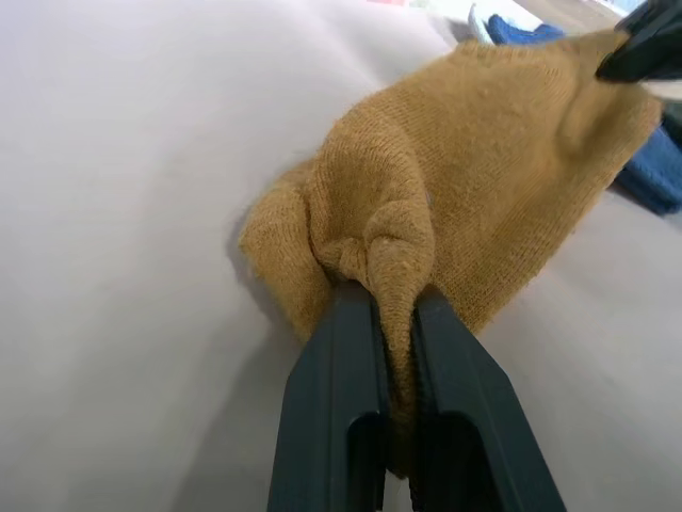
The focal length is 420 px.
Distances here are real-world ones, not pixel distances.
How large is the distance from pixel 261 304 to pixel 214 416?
0.03 metres

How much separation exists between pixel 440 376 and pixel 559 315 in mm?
85

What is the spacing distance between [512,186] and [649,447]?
0.08 meters

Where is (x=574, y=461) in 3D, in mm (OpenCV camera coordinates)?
(55, 49, 99)

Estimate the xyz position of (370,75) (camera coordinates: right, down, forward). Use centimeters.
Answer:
(1.3, -9.4, 21.6)

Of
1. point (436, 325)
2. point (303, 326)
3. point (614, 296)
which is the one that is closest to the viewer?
point (436, 325)

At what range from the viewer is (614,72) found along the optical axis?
0.16 m

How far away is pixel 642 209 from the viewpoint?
20.8 cm

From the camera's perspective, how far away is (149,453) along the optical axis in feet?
0.25

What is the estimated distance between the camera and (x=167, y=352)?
89 mm

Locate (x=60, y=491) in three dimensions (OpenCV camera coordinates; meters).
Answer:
(-0.047, 0.039, 0.068)

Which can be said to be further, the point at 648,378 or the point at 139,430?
the point at 648,378

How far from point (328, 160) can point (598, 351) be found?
0.10 metres

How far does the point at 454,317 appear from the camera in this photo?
0.07 metres

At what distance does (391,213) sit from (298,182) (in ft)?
0.12

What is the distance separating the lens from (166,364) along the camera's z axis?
8.7cm

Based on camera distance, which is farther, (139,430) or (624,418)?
(624,418)

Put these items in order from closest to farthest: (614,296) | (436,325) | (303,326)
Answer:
(436,325) < (303,326) < (614,296)

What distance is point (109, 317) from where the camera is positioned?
0.09m

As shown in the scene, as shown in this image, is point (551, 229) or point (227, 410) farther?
point (551, 229)

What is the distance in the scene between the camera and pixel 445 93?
123 millimetres

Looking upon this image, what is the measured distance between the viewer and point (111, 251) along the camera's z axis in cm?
10.2
